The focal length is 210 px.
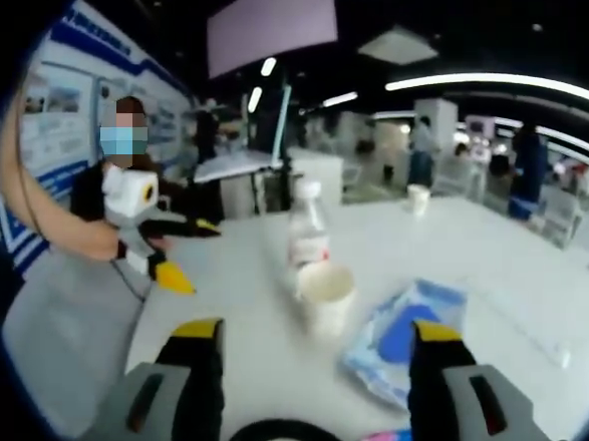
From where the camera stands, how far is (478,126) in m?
2.059

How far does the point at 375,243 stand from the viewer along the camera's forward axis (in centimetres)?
45.8

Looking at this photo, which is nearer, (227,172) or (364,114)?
(227,172)

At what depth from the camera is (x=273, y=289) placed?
33.6cm

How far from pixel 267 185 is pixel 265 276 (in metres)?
1.594

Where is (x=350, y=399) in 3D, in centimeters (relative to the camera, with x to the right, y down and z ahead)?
(5.3, 18.4, 15.6)

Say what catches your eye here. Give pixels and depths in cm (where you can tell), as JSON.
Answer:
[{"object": "bottle", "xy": [307, 235], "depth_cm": 25.7}, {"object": "cup", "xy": [326, 289], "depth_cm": 26.4}, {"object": "plastic pack", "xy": [408, 340]}]

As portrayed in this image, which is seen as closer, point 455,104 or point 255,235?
point 255,235

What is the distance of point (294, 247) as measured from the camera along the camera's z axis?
26.7cm

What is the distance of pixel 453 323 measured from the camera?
0.675 ft

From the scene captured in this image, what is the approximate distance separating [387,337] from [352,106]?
5.153 metres

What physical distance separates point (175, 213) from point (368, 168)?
482.6cm

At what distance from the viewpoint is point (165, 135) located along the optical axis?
2815mm

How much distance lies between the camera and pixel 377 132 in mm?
4416

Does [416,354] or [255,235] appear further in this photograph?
[255,235]

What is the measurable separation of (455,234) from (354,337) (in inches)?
18.05

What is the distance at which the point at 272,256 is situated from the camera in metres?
0.432

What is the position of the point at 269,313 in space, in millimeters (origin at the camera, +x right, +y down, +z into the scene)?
(-38, 134, 287)
